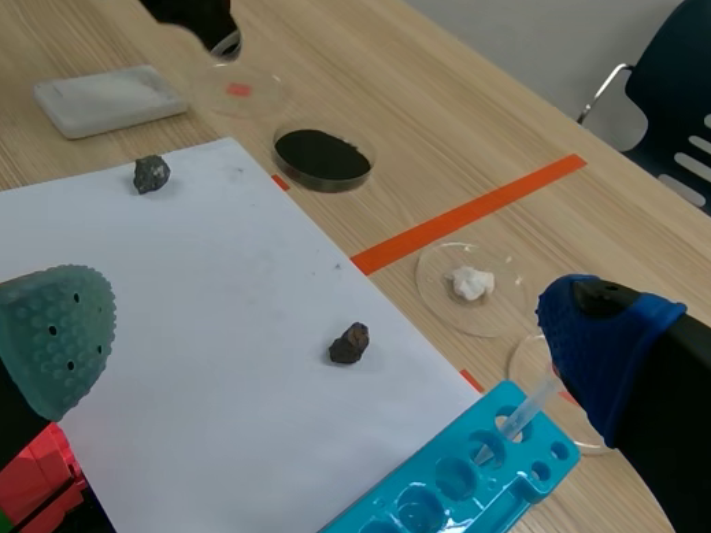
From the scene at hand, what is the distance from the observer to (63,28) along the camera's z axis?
52.0 centimetres

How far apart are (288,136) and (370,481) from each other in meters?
0.30

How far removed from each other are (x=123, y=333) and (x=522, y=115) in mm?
477

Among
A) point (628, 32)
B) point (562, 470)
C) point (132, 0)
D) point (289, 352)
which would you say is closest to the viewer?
point (562, 470)

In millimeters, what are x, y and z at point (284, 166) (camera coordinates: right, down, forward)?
(-58, -82, 446)

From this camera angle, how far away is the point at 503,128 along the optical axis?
1.875 feet

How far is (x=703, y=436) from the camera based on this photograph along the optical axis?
7.3 cm

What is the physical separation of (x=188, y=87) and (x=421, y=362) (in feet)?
1.09

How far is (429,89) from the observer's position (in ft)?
1.94

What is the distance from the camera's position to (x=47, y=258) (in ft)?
1.12

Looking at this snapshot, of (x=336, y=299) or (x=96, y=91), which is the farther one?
(x=96, y=91)

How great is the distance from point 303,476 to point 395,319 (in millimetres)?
126

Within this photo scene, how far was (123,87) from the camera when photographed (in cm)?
45.4

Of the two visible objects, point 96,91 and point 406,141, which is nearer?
point 96,91

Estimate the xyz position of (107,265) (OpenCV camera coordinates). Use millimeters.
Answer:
(-158, -1, 348)

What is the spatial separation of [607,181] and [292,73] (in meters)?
0.34

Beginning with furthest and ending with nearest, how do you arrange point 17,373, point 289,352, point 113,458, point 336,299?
point 336,299, point 289,352, point 113,458, point 17,373

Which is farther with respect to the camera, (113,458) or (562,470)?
(113,458)

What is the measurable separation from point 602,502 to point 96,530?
0.28 metres

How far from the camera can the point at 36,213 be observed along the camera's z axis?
1.197 feet

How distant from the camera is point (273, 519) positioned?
0.27m

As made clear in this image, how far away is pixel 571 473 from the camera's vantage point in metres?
0.32

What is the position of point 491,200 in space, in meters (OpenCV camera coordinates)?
(0.123, -0.059, 0.482)
